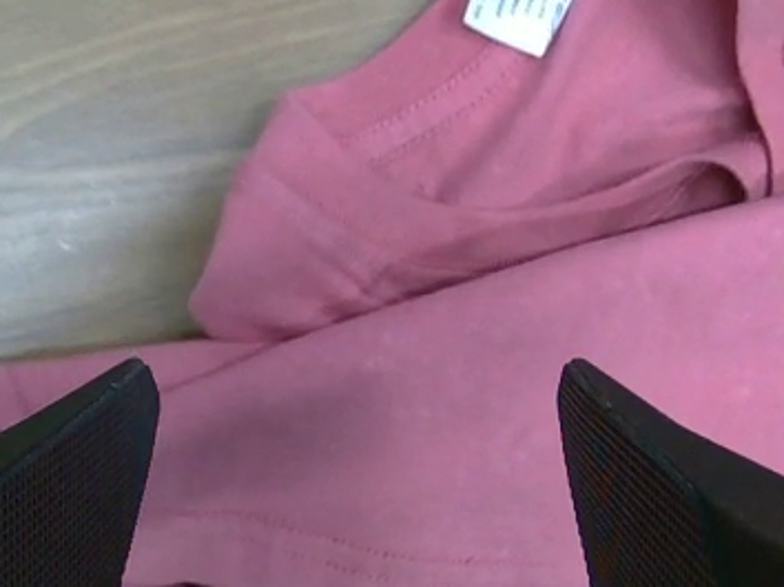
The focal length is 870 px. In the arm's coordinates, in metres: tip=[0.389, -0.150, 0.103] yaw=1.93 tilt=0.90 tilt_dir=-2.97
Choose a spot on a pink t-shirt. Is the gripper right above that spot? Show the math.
Pink t-shirt: at (765, 191)
Going straight down, the gripper lands at: (312, 353)
Offset right in the picture ≈ 0.131 m
Offset up in the picture ≈ 0.041 m
Picture right, in the arm's axes = (cos(yaw), sin(yaw)) = (cos(1.93), sin(1.93)) = (-0.352, 0.936)
Picture up, in the arm's axes = (-sin(yaw), cos(yaw)) = (-0.936, -0.352)
Move = offset right · picture right + offset up · picture up = 0.131 · (-0.352, 0.936) + 0.041 · (-0.936, -0.352) = (-0.084, 0.108) m
Goal = tip + move = (0.389, -0.150) + (-0.084, 0.108) = (0.305, -0.042) m
Distance to move = √((-0.084)² + 0.108²) = 0.137 m
Lined up (within 0.02 m)? 0.137 ≥ 0.02, so no
